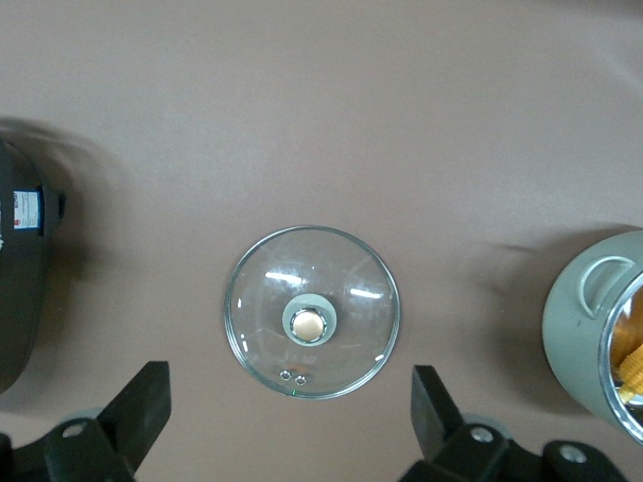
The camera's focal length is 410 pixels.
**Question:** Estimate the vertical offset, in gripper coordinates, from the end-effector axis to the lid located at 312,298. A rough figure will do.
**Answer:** The gripper should go 2 inches down.

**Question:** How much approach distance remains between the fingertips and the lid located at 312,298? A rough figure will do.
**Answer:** Close to 14 inches.

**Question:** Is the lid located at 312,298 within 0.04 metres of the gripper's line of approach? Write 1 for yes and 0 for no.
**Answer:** 0

